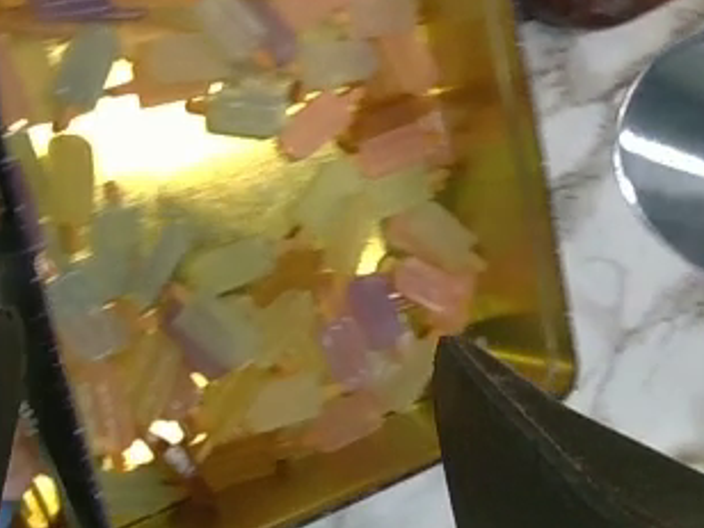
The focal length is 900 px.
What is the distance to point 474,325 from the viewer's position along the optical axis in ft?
1.152

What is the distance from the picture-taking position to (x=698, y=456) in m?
0.439

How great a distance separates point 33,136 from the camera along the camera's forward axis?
24.9cm

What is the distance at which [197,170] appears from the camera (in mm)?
283

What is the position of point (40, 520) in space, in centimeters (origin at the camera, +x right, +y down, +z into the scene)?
(-9.1, 7.5, 25.4)

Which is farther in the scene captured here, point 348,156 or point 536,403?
point 348,156

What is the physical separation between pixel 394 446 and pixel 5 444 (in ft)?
0.600

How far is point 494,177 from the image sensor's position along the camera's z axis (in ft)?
1.057

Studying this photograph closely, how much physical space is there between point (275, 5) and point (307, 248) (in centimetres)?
8.0

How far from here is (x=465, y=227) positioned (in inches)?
13.43

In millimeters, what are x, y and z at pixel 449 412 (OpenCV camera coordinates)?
(15, 23, 141)

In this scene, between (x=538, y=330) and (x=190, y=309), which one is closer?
(x=190, y=309)

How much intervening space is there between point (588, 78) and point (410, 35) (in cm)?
10.4

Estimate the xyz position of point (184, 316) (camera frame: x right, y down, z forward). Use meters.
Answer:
(-0.052, 0.016, 0.275)

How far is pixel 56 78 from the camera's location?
10.00 inches

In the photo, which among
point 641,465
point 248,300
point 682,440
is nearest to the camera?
point 641,465

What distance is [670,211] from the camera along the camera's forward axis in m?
0.422

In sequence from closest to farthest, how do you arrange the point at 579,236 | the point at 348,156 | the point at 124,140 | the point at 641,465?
1. the point at 641,465
2. the point at 124,140
3. the point at 348,156
4. the point at 579,236

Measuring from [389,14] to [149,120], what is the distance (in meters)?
0.098

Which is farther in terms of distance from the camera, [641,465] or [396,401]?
[396,401]

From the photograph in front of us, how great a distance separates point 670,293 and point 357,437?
186mm

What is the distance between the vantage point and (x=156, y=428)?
272 mm

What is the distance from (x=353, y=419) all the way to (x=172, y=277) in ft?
0.278
